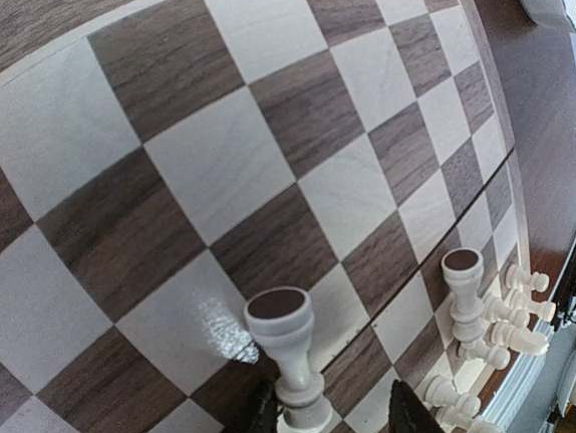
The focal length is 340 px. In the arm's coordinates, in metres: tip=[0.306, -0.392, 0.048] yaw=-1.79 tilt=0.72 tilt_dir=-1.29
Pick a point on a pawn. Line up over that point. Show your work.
Pawn: pixel (536, 281)
Going straight down, the gripper lands at: (330, 394)
Offset right in the picture ≈ 0.152 m
Offset up in the picture ≈ 0.008 m
Picture right, in the arm's axes = (cos(yaw), sin(yaw)) = (cos(-1.79), sin(-1.79)) = (-0.217, -0.976)
Picture up, in the arm's axes = (-sin(yaw), cos(yaw)) = (0.976, -0.217)
Move = offset right × picture right + offset up × picture up = 0.152 × (-0.217, -0.976) + 0.008 × (0.976, -0.217) = (-0.025, -0.150) m
Goal = tip + move = (0.306, -0.392) + (-0.025, -0.150) = (0.281, -0.542) m
Distance to move = √((-0.025)² + (-0.150)²) = 0.152 m
Lined up before the move (within 0.02 m)? 0.152 ≥ 0.02, so no
